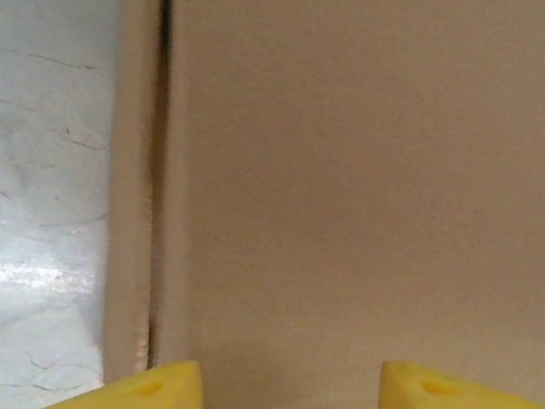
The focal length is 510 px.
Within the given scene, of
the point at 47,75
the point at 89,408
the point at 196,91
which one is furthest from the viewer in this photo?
the point at 47,75

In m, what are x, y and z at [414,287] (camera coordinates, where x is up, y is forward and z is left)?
(-0.023, 0.142, -0.040)

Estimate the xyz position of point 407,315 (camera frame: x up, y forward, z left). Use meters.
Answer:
(-0.031, 0.141, -0.037)

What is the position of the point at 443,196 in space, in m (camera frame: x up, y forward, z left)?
(0.002, 0.147, -0.050)

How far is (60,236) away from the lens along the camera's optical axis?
16.1 centimetres

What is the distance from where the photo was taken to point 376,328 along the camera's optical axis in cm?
13.7

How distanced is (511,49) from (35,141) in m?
0.15

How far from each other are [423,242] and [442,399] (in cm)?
7.5

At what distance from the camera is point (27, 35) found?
13.6 centimetres

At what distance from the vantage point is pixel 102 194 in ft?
0.53

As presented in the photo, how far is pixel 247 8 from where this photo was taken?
0.13m

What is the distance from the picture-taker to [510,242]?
157 millimetres

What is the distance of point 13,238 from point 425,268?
0.403ft

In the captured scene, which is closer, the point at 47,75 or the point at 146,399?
the point at 146,399

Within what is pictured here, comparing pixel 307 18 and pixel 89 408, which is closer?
pixel 89 408

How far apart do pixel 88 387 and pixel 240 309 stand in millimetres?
97

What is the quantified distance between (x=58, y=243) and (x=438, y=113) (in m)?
0.12

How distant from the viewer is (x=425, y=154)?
0.478 feet

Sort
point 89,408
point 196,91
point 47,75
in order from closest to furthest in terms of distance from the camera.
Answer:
point 89,408, point 196,91, point 47,75

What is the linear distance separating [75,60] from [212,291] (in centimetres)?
7.7

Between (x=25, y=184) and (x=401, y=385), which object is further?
(x=25, y=184)

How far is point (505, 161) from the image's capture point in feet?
0.52

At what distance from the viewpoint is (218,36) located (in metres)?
0.12
